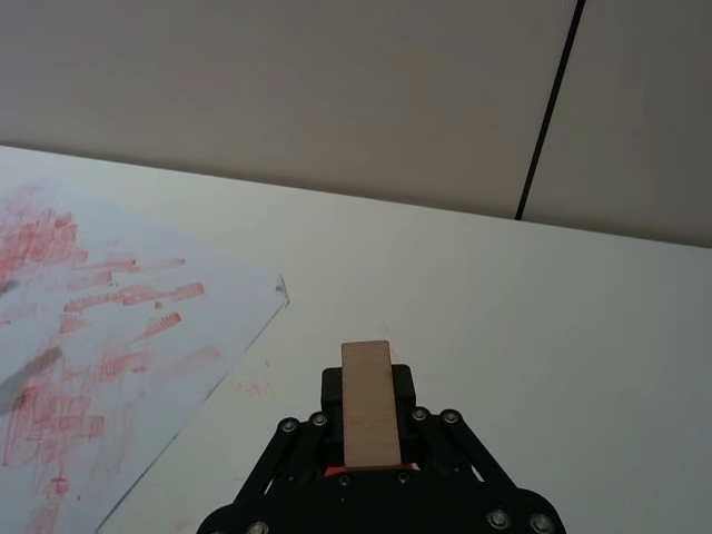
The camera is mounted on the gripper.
What's the front-to-back distance from the stamp at (368, 413) to the surface at (313, 328), relative to the camera? Report lengths in centimetres. Answer in JSON. Answer: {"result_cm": 13.4}
Depth reading at the surface at (560, 147)? Report lengths in centimetres. Answer in JSON. Answer: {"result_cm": 28.2}
Give the 3D distance separating the stamp at (368, 413) and the surface at (223, 439). Report lengths in centimetres. Answer in JSON. Answer: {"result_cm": 12.9}
The surface at (223, 439) — depth? Report lengths in centimetres. Answer in JSON. Answer: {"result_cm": 24.0}
